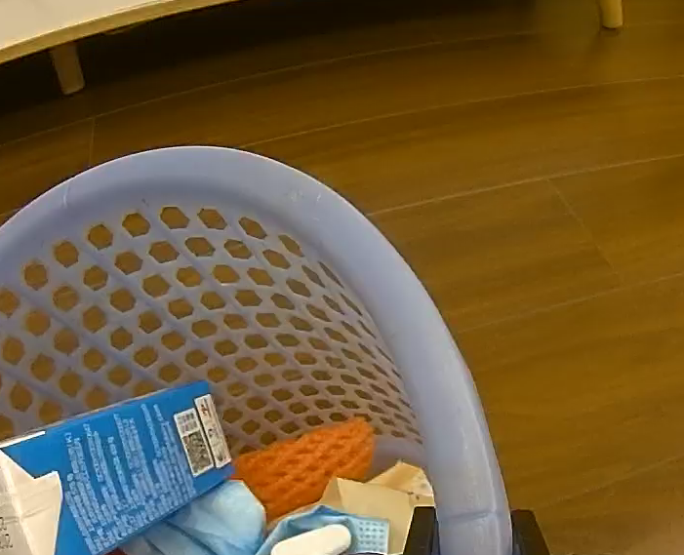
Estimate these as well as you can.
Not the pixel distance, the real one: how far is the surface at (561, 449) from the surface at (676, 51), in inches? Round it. 24 in
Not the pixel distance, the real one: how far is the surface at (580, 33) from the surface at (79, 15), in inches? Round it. 23 in
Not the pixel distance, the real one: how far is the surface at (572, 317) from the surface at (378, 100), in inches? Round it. 13 in
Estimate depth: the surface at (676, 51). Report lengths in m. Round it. 0.79 m
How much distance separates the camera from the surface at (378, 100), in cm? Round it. 71 cm
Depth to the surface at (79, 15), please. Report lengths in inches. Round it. 25 in
